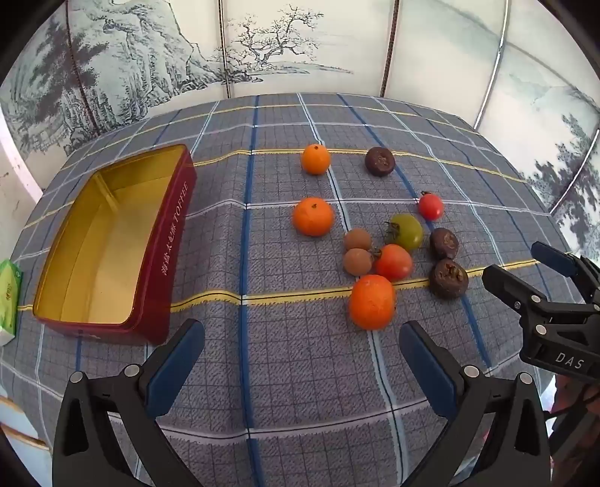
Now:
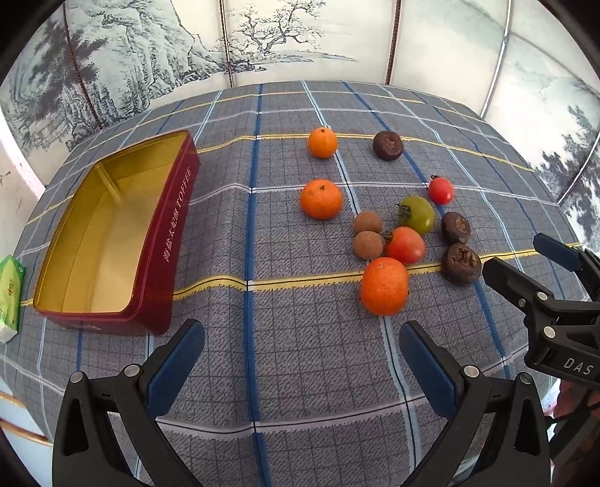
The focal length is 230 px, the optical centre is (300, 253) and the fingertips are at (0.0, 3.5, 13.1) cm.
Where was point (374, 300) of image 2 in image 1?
[361, 315]
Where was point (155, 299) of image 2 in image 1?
[154, 311]
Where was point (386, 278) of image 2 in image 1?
[374, 294]
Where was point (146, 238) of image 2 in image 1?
[146, 251]
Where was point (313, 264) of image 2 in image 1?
[304, 280]
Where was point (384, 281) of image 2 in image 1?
[371, 298]
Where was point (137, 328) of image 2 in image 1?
[136, 338]
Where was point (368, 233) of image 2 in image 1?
[358, 250]
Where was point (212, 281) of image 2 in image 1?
[208, 295]
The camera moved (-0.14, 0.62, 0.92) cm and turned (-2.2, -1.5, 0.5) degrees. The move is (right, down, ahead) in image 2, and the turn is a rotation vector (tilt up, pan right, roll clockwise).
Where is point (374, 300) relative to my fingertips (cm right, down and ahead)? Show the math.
In image 1: (361, 315)
Lens distortion: small
With the camera's turn undone = (361, 315) rotated by (2.2, 1.5, -0.5) degrees = (367, 305)
Parallax in x = 367 - 374 = -7 px, too small to triangulate
Depth ≈ 14.3 cm
Right of the camera ≈ 4.8 cm
Down from the camera ≈ 3.0 cm
From the fingertips = (right, down, depth) - fingertips = (4.8, 3.0, 14.3) - (0.0, 3.5, 13.1) = (4.8, -0.5, 1.2) cm
Would the fingertips close on that exact spot? maybe
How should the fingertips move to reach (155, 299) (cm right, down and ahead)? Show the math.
In image 1: (154, 311)
Lens distortion: too large to triangulate
Depth ≈ 14.3 cm
Right of the camera ≈ -10.7 cm
Down from the camera ≈ 3.4 cm
From the fingertips = (right, down, depth) - fingertips = (-10.7, 3.4, 14.3) - (0.0, 3.5, 13.1) = (-10.7, -0.1, 1.2) cm
Would the fingertips close on that exact spot? no
